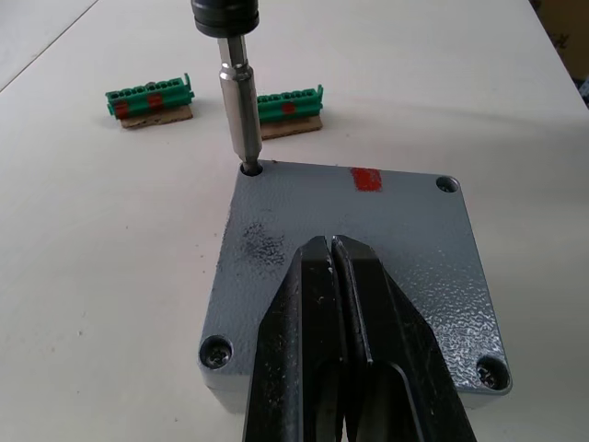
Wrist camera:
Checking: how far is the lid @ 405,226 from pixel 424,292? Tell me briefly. The distance of the lid @ 405,226 from pixel 424,292 is about 2.3 centimetres.
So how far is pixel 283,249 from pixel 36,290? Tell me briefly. A string stretched from pixel 283,249 to pixel 36,290 would measure 11.9 centimetres.
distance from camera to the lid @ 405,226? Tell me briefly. The camera is separated from the lid @ 405,226 by 11.4 centimetres.
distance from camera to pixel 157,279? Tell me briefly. In this image, the depth of pixel 157,279 is roughly 15.8 centimetres.
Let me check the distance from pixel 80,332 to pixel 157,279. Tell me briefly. The real-world distance between pixel 80,332 and pixel 157,279 is approximately 3.6 centimetres.
